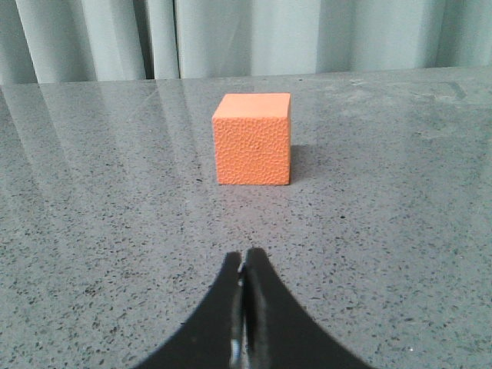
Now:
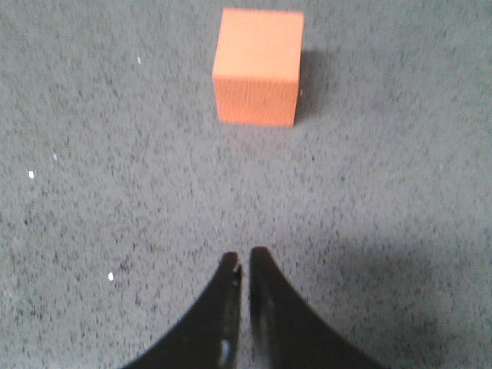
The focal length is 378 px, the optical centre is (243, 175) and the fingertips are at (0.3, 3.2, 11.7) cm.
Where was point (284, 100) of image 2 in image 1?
[277, 146]
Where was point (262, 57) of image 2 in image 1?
[256, 109]
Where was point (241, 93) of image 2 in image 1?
[237, 137]
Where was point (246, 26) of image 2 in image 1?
[243, 98]
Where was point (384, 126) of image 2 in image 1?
[378, 182]
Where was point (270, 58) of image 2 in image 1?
[262, 109]
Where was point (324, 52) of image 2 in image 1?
[315, 145]
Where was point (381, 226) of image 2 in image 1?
[393, 251]
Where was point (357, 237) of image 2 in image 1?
[367, 260]
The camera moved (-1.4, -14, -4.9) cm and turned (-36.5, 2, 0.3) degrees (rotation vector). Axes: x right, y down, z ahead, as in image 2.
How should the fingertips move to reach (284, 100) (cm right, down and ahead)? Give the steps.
Same point in image 1: (277, 146)
Lens distortion: small
Corrected for the turn = (277, 146) rotated by (36.5, -2, -0.3) degrees = (271, -152)
Disparity in y = -152 - 100 = -252 px
Pixels from centre = -152 - 175 = -327 px
Depth = (focal length × move down - pixels from centre × move ahead) / disparity = (378 × (-14) - (-327) × (-4.9)) / (-252) = (-5292 - 1602.3) / (-252) = -6894.3 / (-252) = 27.4 cm
Right of the camera = (x - centre x) × depth / focal length = (284 - 243) × 27.4 / 378 = 3.0 cm
Down from the camera = (y - centre y) × depth / focal length = (100 - 175) × 27.4 / 378 = -5.4 cm
From the fingertips = (right, down, depth) - fingertips = (3.0, -5.4, 27.4) - (0.3, 3.2, 11.7) = (2.7, -8.6, 15.7) cm
Between the fingers? no
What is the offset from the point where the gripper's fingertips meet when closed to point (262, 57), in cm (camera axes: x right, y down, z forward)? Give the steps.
Same point in image 1: (256, 109)
Lens distortion: small
Corrected for the turn = (256, 109) rotated by (36.5, -2, -0.3) degrees = (244, -222)
Disparity in y = -222 - 57 = -279 px
Pixels from centre = -222 - 175 = -397 px
Depth = (focal length × move down - pixels from centre × move ahead) / disparity = (378 × (-14) - (-397) × (-4.9)) / (-279) = (-5292 - 1945.3) / (-279) = -7237.3 / (-279) = 25.9 cm
Right of the camera = (x - centre x) × depth / focal length = (262 - 243) × 25.9 / 378 = 1.3 cm
Down from the camera = (y - centre y) × depth / focal length = (57 - 175) × 25.9 / 378 = -8.1 cm
From the fingertips = (right, down, depth) - fingertips = (1.3, -8.1, 25.9) - (0.3, 3.2, 11.7) = (1.0, -11.3, 14.2) cm
Between the fingers? no
